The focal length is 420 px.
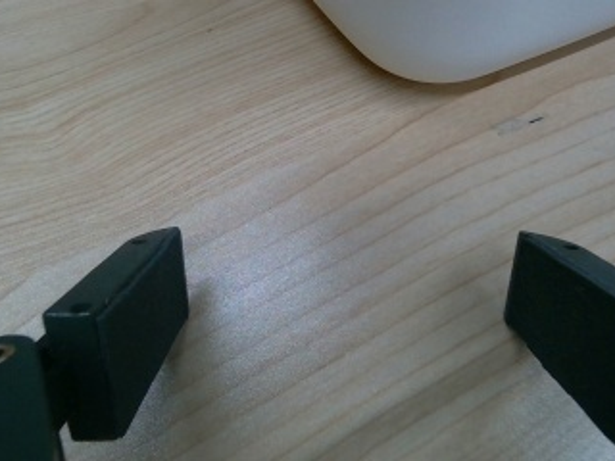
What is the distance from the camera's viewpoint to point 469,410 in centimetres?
9.4

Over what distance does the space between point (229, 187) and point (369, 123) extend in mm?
49

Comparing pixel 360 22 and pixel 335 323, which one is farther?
pixel 360 22

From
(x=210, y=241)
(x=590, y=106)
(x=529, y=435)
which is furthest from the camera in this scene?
(x=590, y=106)

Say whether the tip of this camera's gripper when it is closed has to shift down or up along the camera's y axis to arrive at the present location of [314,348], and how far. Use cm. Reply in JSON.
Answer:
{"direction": "down", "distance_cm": 2.1}

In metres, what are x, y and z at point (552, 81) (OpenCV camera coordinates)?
(0.084, -0.051, 0.142)

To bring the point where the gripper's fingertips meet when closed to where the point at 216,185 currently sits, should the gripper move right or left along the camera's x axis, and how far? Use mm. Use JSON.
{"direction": "left", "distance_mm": 36}

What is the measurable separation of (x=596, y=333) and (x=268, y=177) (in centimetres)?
8.7

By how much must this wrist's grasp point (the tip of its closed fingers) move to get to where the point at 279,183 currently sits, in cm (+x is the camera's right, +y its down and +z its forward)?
(-1.7, -2.1, 0.8)

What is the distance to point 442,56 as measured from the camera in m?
0.12

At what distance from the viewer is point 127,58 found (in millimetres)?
145

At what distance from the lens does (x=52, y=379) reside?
6.1 centimetres

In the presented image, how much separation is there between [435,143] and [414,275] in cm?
4.5

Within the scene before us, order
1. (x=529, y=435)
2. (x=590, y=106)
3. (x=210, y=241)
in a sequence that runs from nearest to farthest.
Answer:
(x=529, y=435), (x=210, y=241), (x=590, y=106)

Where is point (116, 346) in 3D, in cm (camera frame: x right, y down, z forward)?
(-3.0, 1.8, 6.4)

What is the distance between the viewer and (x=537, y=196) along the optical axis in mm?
120

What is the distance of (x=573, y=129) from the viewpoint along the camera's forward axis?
0.433ft

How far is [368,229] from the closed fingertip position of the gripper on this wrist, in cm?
1.1

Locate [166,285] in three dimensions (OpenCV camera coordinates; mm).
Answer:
(-28, 11, 81)

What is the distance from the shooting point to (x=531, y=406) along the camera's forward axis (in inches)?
3.72

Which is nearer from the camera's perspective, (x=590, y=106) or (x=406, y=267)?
(x=406, y=267)

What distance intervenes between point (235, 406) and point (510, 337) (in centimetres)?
6.8

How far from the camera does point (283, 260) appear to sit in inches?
4.37

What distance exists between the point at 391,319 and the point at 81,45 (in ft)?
0.47

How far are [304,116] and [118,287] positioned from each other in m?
0.09

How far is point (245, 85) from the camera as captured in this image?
0.14m
